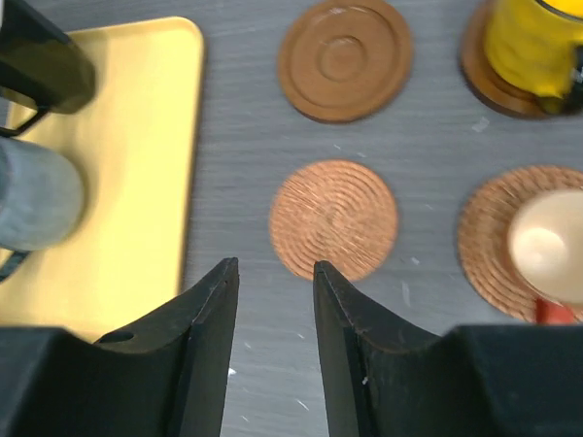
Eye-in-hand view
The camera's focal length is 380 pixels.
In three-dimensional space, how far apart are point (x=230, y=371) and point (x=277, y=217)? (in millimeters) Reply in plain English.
A straight line from point (x=230, y=371) to point (x=277, y=217) would be 130 mm long.
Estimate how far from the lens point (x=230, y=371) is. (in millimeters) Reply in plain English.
The camera sees point (x=230, y=371) at a depth of 304 mm.
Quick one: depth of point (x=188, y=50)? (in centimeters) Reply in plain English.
In this image, the depth of point (x=188, y=50) is roughly 35.5 cm.
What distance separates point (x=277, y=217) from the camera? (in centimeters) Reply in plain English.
From the viewpoint of this photo, point (x=277, y=217) is 30.9 cm away.
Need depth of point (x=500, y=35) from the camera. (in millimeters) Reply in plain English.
Point (x=500, y=35) appears at a camera distance of 242 mm.
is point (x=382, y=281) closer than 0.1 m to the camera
no
